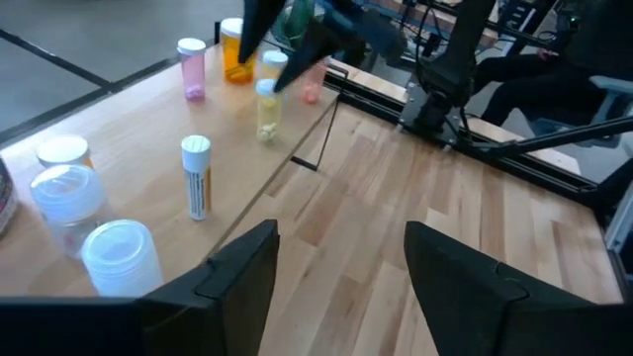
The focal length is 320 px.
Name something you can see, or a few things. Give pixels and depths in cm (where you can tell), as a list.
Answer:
- slim white vial (196, 177): 22.1 cm
- pink bottle (191, 68): 34.2 cm
- yellowish vial (267, 107)
- orange bottle (234, 51)

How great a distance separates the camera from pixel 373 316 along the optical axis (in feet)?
1.269

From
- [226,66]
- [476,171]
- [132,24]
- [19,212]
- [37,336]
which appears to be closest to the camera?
[37,336]

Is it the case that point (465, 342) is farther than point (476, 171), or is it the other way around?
point (476, 171)

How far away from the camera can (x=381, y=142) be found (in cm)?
65.0

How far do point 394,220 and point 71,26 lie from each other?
2890 mm

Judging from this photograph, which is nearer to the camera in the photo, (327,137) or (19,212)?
(19,212)

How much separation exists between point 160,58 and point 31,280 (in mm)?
2469

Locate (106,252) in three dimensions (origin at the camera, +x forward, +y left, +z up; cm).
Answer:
(16.1, 10.8, -3.7)

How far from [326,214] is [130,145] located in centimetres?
28.1

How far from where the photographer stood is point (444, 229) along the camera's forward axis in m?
0.516

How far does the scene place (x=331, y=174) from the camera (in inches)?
21.75

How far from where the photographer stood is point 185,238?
0.240 meters

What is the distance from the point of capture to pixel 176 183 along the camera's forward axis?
0.902ft

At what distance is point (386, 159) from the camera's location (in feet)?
2.019

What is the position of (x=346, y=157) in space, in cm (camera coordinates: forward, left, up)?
(59.2, -5.2, 4.2)

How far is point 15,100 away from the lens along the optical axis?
1683 mm

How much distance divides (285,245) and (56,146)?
284 millimetres
